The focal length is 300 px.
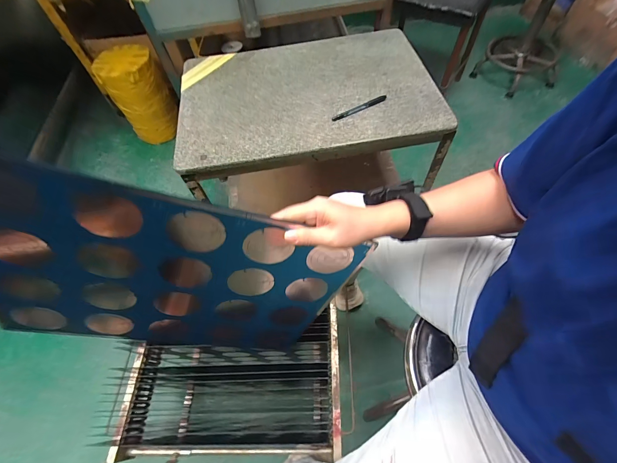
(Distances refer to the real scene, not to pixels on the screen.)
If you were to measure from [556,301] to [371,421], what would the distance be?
0.691m

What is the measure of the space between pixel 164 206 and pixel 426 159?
1.200m

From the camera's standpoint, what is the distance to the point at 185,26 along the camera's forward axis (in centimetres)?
75.3

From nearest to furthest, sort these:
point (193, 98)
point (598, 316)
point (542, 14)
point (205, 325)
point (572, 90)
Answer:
point (598, 316) → point (205, 325) → point (193, 98) → point (542, 14) → point (572, 90)

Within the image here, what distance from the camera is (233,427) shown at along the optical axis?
69.0 centimetres

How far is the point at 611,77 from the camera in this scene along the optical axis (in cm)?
21.8

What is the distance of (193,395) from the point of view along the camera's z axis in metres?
0.710

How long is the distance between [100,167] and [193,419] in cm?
110.9

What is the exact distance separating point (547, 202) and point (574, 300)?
8.7 cm

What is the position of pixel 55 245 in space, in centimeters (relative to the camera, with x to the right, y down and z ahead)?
(-27.9, 1.6, 32.7)

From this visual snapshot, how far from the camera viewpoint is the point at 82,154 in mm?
1319

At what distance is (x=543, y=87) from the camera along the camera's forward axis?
4.560 feet

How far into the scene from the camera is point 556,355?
25.3cm

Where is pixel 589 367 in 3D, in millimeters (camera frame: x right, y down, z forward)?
(209, 101, 221)

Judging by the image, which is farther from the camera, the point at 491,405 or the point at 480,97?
the point at 480,97

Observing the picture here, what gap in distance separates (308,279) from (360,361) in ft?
1.906

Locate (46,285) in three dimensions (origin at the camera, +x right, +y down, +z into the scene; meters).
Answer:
(-0.330, 0.068, 0.374)

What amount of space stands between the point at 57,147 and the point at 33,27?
21.29 inches

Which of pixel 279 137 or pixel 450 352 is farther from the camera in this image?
pixel 279 137

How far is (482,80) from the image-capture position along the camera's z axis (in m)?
1.452

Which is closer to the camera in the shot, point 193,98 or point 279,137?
point 279,137

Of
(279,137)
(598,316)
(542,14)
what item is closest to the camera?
(598,316)

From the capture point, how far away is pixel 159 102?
4.055ft
